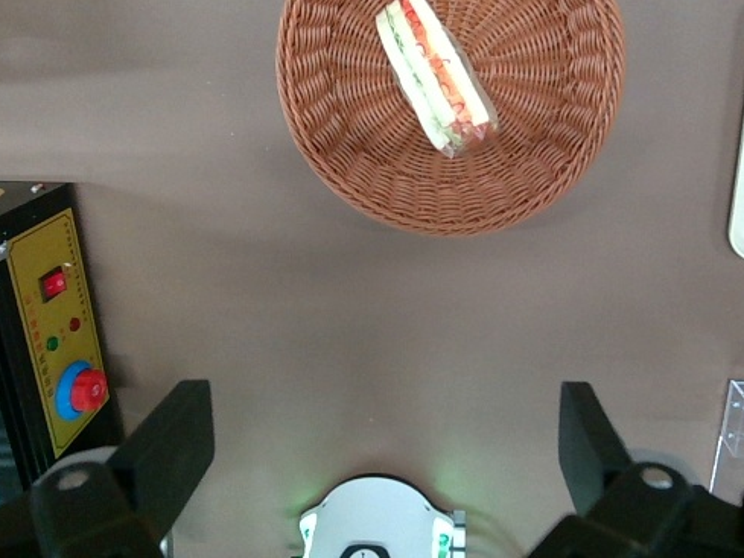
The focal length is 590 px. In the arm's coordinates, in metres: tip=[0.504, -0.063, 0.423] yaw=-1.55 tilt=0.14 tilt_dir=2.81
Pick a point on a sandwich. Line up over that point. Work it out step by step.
Sandwich: at (435, 73)
Going straight down, the gripper lands at: (439, 127)
Error right in the picture ≈ 0.000 m
Error up in the picture ≈ 0.059 m
Picture right, in the arm's axes = (cos(yaw), sin(yaw)) = (cos(-1.55), sin(-1.55)) = (0.021, -1.000)
Picture up, in the arm's axes = (-sin(yaw), cos(yaw)) = (1.000, 0.021)
Move = error right × picture right + error up × picture up = 0.000 × (0.021, -1.000) + 0.059 × (1.000, 0.021) = (0.059, 0.001) m
Target = tip + move = (0.504, -0.063) + (0.059, 0.001) = (0.563, -0.062) m
Distance to move = √(0.059² + 0.001²) = 0.059 m
Lined up before the move (within 0.02 m)? 0.059 ≥ 0.02, so no
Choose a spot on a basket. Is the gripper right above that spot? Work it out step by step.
Basket: at (554, 116)
Going straight down, the gripper lands at: (439, 127)
Error right in the picture ≈ 0.106 m
Error up in the picture ≈ 0.013 m
Picture right, in the arm's axes = (cos(yaw), sin(yaw)) = (cos(-1.55), sin(-1.55)) = (0.021, -1.000)
Picture up, in the arm's axes = (-sin(yaw), cos(yaw)) = (1.000, 0.021)
Move = error right × picture right + error up × picture up = 0.106 × (0.021, -1.000) + 0.013 × (1.000, 0.021) = (0.015, -0.106) m
Target = tip + move = (0.504, -0.063) + (0.015, -0.106) = (0.519, -0.169) m
Distance to move = √(0.015² + (-0.106)²) = 0.107 m
Lined up (within 0.02 m)? 0.107 ≥ 0.02, so no
